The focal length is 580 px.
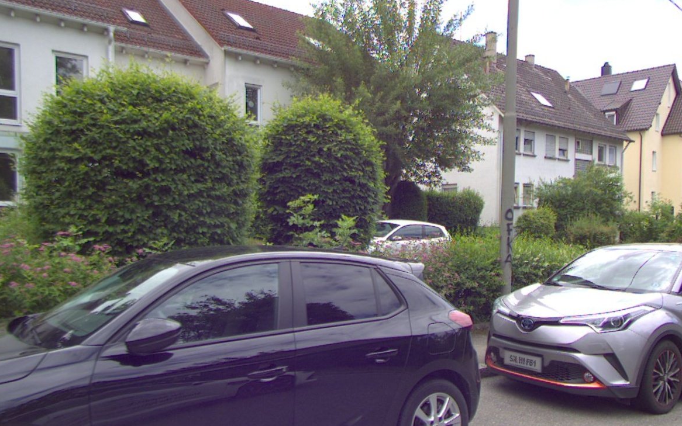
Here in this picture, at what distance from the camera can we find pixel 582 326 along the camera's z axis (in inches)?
205

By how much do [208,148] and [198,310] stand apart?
332cm

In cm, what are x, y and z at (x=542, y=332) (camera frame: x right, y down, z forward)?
(192, 111, 550)

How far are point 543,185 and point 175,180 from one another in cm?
2527

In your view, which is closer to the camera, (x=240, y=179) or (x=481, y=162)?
(x=240, y=179)

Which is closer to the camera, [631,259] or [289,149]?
[631,259]

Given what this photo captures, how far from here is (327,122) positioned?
947cm

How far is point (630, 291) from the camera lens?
531 cm

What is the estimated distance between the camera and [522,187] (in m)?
32.5

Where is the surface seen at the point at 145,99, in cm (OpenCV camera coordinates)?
(-236, -132, 699)

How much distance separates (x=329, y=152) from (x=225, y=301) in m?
5.40

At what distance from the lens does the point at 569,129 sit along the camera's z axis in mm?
35362

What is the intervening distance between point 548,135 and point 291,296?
33453 mm

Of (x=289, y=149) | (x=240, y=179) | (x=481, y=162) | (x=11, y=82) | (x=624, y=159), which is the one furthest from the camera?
(x=624, y=159)

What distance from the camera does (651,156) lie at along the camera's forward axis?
150 feet

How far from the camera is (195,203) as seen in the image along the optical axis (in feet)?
23.9

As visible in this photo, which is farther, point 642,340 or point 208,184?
point 208,184

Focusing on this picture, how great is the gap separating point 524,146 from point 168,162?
28056 millimetres

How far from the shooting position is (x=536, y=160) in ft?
108

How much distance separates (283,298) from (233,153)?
190 inches

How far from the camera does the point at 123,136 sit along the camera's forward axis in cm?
678

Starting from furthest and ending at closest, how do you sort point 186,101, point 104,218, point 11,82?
point 11,82, point 186,101, point 104,218

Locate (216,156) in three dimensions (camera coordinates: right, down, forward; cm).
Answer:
(-160, -69, 738)
